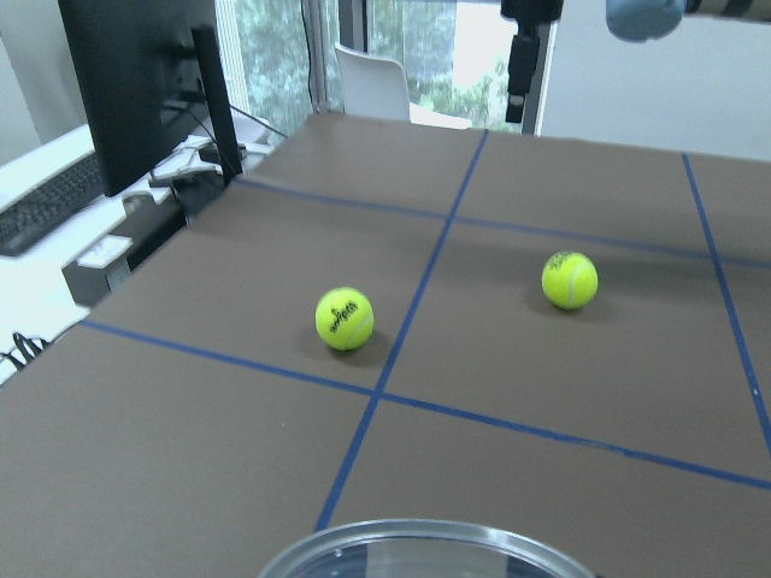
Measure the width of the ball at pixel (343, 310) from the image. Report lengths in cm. It's about 6.7 centimetres across.
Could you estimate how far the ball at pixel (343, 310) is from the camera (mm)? 629 millimetres.
